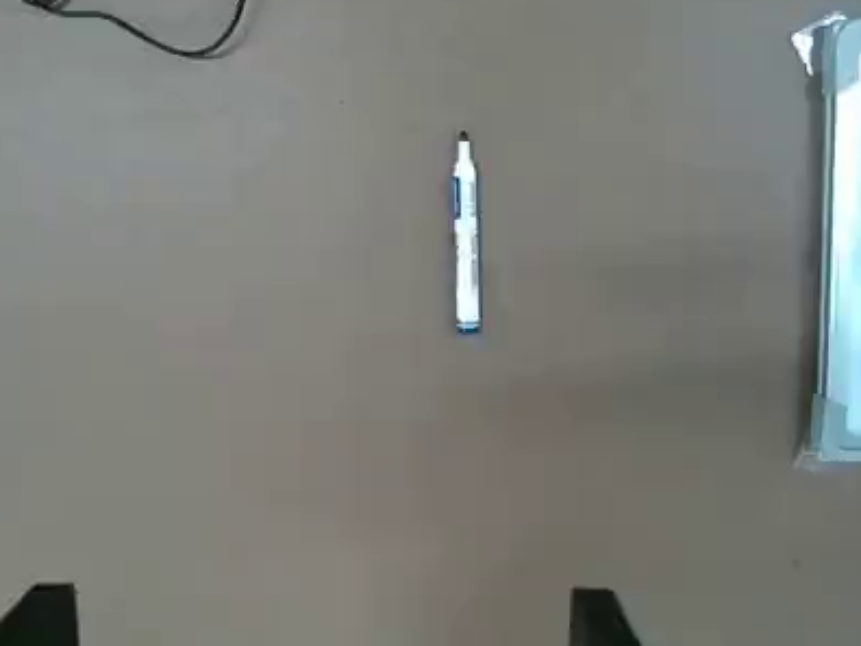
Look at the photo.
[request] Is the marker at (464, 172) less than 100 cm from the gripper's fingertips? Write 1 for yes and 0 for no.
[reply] 1
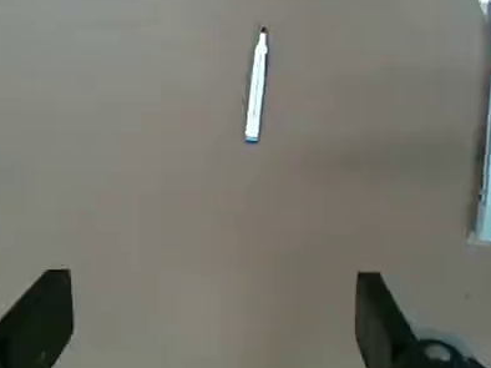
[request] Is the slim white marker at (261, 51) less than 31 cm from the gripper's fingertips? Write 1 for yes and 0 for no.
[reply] 0
